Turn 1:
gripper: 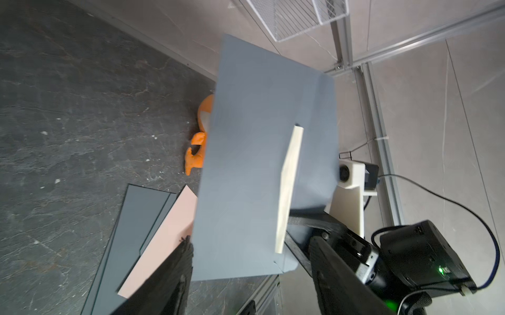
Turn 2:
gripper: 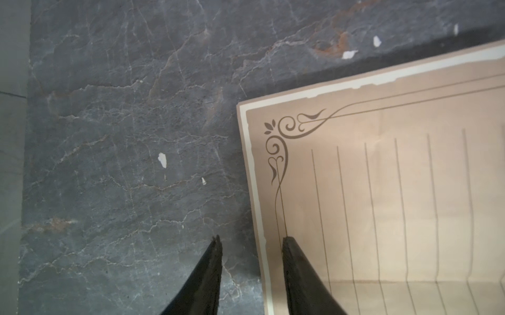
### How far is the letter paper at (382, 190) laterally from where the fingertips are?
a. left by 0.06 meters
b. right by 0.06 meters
b

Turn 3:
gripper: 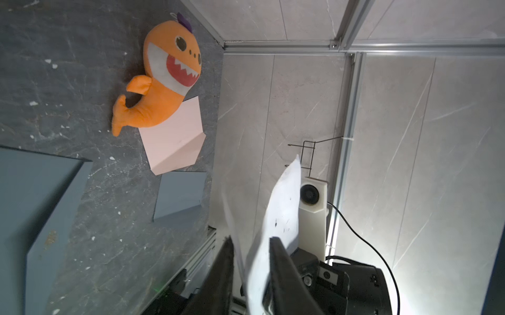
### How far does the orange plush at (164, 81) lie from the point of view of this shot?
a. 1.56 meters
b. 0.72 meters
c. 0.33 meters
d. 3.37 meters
c

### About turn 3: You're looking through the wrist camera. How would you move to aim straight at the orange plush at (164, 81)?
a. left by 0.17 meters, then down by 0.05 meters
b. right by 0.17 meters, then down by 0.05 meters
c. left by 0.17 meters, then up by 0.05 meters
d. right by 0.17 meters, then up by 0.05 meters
c

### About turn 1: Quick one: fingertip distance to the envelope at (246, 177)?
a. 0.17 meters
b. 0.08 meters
b

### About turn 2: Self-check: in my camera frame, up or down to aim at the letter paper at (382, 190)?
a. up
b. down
a

